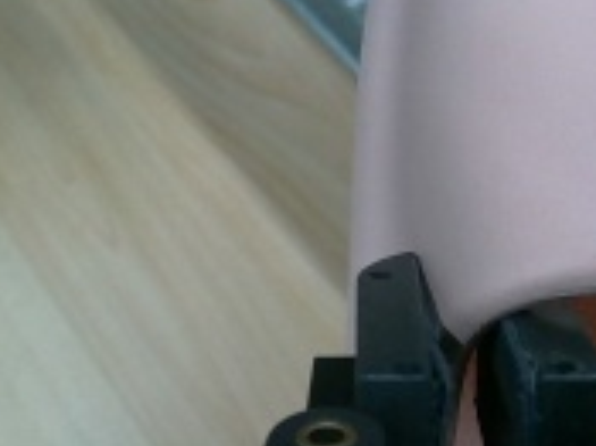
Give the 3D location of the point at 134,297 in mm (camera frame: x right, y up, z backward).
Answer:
(-83, -40, -397)

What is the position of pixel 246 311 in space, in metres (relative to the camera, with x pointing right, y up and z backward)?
(-0.025, -0.046, -0.384)

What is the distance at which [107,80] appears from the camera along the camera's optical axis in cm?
45.0

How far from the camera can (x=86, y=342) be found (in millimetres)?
392

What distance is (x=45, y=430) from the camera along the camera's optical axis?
37.8cm

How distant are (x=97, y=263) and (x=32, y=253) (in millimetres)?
37

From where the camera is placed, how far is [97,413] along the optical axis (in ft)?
1.238

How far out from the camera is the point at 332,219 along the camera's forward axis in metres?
0.396

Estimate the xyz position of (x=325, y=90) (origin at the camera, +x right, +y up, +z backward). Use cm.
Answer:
(1.7, 7.5, -42.6)

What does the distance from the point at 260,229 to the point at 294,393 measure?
0.089 metres

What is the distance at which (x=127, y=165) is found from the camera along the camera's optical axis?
427mm

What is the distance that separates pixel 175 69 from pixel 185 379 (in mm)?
181

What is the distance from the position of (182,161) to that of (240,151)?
1.28 inches

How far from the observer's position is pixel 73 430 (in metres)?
0.376

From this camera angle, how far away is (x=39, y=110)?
449 mm

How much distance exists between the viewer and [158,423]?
37.0 cm

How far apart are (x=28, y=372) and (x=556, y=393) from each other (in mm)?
363

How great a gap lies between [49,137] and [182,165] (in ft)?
0.263
